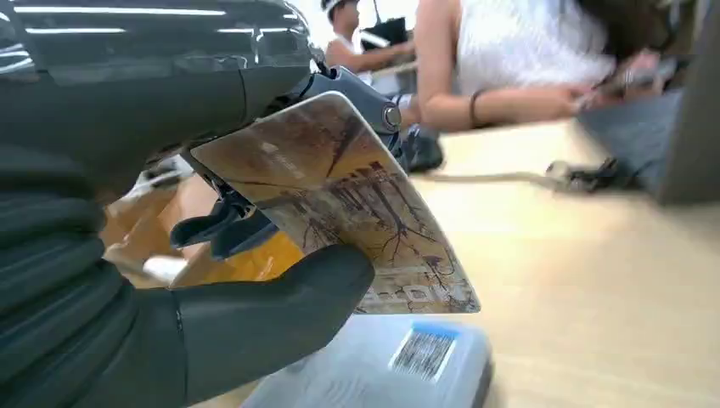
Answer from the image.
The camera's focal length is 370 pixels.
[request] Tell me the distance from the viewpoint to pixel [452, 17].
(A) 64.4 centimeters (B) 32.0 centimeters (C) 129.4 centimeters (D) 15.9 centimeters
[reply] (A)
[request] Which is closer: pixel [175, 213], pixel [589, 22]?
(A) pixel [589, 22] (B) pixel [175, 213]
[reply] (B)
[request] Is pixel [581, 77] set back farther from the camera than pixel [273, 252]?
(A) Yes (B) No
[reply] (A)
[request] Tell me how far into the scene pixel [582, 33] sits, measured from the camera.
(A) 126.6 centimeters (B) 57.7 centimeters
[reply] (B)
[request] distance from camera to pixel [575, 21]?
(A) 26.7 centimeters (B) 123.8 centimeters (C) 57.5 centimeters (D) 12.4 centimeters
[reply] (C)
